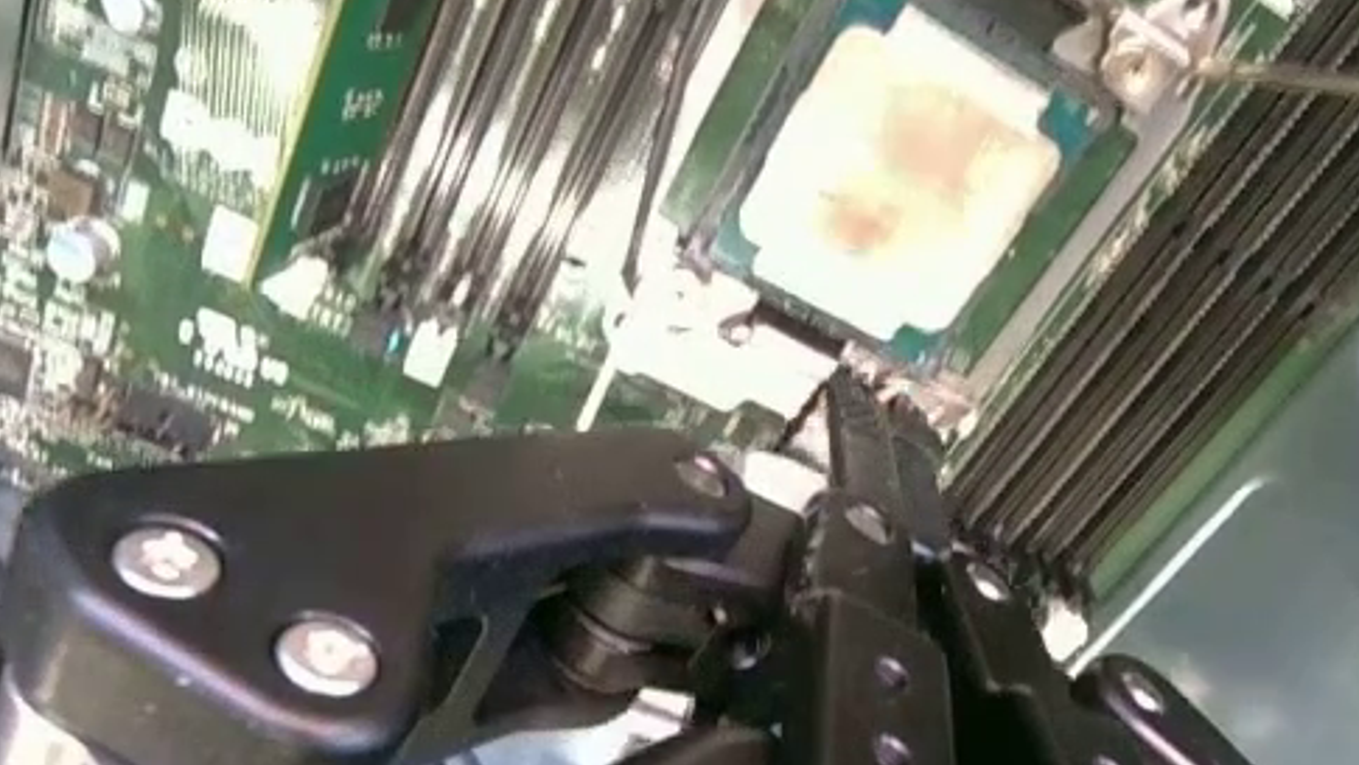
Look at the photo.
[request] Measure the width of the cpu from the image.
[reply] 4.3 centimetres
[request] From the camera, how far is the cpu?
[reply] 18.3 centimetres
